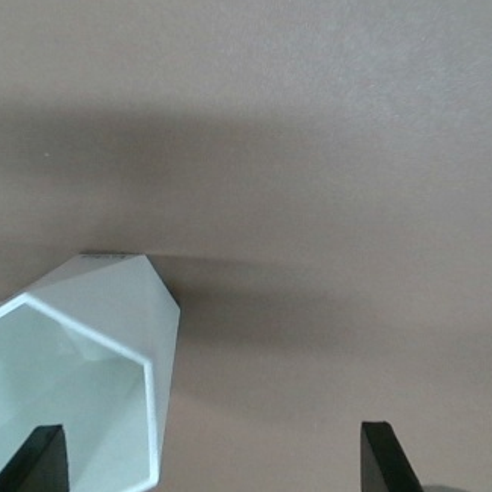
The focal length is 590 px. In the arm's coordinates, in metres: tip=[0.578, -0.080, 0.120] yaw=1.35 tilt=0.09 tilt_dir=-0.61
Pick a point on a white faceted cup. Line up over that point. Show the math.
White faceted cup: at (74, 354)
Where the gripper would land: (235, 302)
Gap right in the image ≈ -0.080 m
Gap up in the image ≈ -0.026 m
Image right, in the arm's axes = (cos(yaw), sin(yaw)) = (cos(1.35), sin(1.35)) = (0.219, 0.976)
Image up, in the arm's axes = (-sin(yaw), cos(yaw)) = (-0.976, 0.219)
Move = gap right * image right + gap up * image up = -0.080 * (0.219, 0.976) + (-0.026) * (-0.976, 0.219) = (0.008, -0.084) m
Target = tip + move = (0.578, -0.080) + (0.008, -0.084) = (0.586, -0.164) m
Length of the move = sqrt(0.008^2 + (-0.084)^2) = 0.084 m
Lined up before moving (within 0.02 m)? 0.084 >= 0.02, so no
